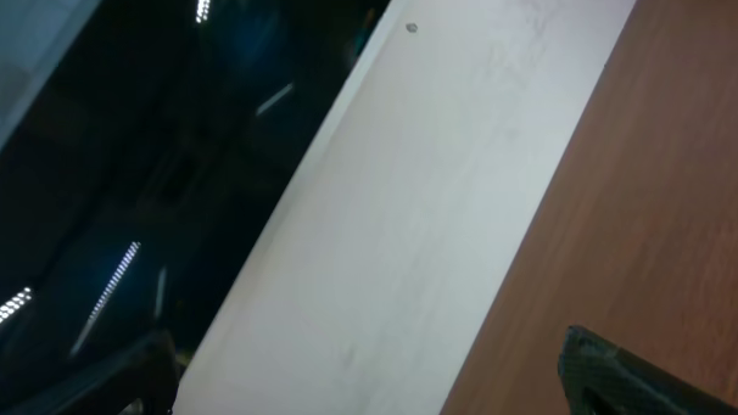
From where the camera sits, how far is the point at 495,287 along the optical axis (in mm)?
644

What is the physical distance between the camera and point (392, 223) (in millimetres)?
639

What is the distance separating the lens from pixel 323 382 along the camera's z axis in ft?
2.005

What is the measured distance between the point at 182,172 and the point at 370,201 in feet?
2.221

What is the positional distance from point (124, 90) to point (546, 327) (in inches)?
47.63

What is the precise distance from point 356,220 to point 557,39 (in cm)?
47.6

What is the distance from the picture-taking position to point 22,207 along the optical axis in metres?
1.073

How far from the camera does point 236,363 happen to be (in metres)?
0.603

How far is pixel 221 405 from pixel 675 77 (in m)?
0.771

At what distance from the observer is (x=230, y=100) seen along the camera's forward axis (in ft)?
3.600

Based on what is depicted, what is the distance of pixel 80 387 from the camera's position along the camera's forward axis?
0.218 ft

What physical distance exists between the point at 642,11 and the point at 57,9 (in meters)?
1.553

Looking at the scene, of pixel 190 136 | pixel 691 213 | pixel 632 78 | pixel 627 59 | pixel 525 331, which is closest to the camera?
pixel 691 213

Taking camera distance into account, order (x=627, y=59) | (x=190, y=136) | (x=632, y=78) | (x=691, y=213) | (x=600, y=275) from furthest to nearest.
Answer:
(x=190, y=136) → (x=627, y=59) → (x=632, y=78) → (x=600, y=275) → (x=691, y=213)

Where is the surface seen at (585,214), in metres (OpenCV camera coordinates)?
(0.285, 0.009, 0.517)

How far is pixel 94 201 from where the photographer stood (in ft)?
3.515

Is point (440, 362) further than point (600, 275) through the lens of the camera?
Yes

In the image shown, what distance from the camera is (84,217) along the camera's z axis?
1.063 metres

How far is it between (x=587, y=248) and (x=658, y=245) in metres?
0.101

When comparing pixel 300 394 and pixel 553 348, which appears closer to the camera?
pixel 553 348

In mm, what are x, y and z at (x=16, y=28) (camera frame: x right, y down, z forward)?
(-1084, -551, 1214)

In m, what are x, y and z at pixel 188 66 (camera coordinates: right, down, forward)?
(-0.511, -0.400, 1.116)
